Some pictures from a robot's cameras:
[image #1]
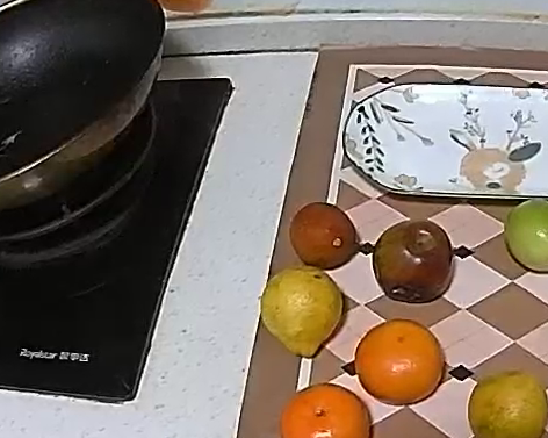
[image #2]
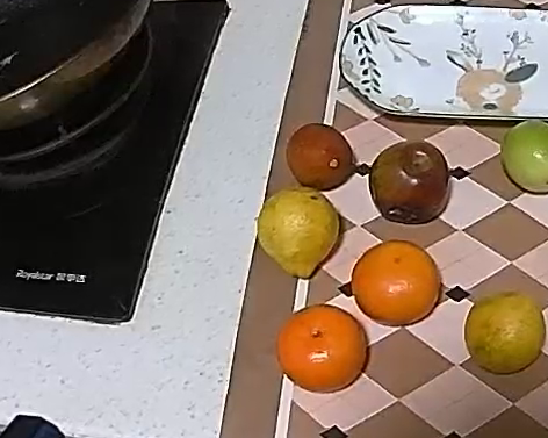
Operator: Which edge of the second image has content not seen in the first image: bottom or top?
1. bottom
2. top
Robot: 1
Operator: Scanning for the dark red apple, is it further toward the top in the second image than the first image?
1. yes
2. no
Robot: 1
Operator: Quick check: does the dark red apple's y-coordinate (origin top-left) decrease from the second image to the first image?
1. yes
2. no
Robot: 2
